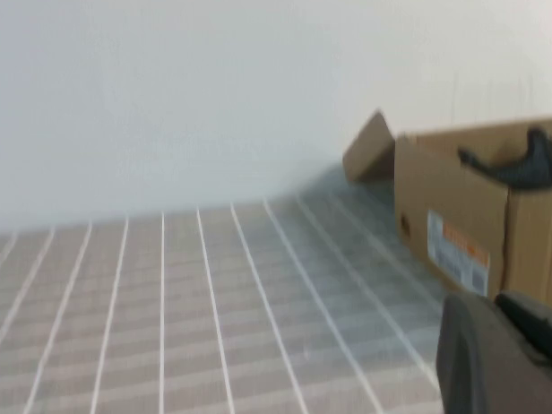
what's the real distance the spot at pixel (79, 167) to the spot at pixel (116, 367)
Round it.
14 inches.
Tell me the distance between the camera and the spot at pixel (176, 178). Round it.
29 inches.
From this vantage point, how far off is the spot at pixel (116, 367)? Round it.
17 inches.
